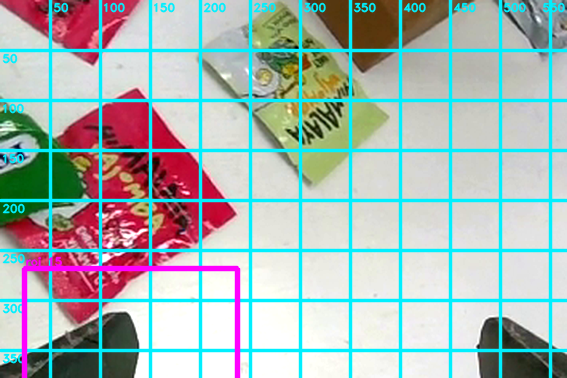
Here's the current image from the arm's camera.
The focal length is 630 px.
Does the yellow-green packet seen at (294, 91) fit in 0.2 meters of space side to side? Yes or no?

Yes.

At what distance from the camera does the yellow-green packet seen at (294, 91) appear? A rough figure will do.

0.39 meters.

